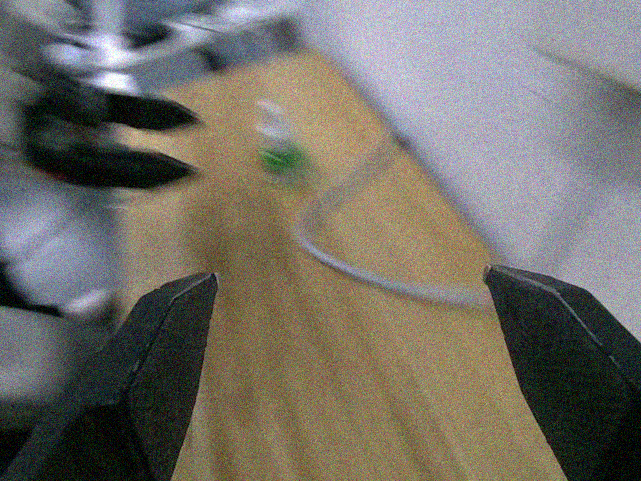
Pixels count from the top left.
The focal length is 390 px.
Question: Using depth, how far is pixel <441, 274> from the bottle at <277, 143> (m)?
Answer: Best guess: 0.219 m.

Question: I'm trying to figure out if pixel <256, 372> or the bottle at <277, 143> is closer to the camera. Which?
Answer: Pixel <256, 372> sits closer.

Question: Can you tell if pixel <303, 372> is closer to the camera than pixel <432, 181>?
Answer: yes

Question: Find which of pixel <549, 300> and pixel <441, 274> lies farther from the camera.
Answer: Looks like pixel <441, 274>.

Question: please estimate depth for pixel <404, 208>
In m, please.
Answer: Somewhere near 0.394 m.

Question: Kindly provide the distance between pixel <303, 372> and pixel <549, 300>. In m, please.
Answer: ~0.259 m

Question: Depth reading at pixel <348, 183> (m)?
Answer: Maybe 0.425 m.

